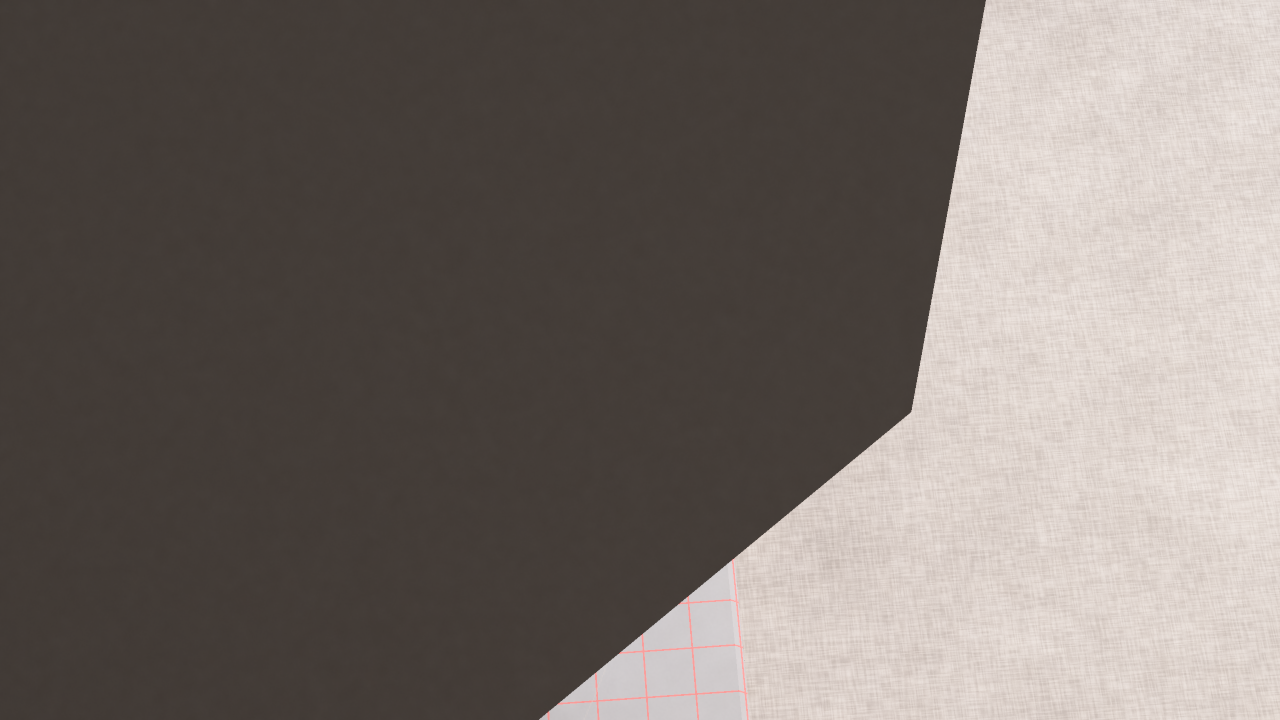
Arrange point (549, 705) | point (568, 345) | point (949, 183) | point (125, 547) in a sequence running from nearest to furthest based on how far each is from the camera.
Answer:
point (125, 547), point (568, 345), point (949, 183), point (549, 705)

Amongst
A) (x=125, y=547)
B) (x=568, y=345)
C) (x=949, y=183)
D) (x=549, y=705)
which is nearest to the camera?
(x=125, y=547)

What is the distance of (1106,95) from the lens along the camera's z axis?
4.870 feet

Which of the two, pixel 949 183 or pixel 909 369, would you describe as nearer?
pixel 949 183

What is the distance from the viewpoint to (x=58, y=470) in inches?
9.23

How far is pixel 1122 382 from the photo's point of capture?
1375 millimetres

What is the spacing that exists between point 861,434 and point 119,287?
0.724 ft

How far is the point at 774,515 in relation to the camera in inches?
16.32

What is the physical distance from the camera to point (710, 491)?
38.1 cm

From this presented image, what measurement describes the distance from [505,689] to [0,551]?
0.497ft

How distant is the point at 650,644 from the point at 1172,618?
83.4 centimetres

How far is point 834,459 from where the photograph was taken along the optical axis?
1.367 feet

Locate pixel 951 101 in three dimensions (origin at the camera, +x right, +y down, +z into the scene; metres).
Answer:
(0.048, -0.040, 0.337)

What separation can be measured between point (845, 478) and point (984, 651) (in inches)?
5.41

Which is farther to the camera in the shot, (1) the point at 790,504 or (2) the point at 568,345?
(1) the point at 790,504

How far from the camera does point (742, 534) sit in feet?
1.342

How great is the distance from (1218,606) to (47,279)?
1.169m

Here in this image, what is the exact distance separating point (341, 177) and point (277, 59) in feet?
0.079

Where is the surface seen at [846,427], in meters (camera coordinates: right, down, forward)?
(0.039, 0.013, 0.409)

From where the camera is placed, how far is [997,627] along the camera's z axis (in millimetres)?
1295

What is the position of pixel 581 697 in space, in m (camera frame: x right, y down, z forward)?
(-0.014, 0.080, 0.521)

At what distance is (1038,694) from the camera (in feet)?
4.179

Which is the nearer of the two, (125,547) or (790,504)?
(125,547)
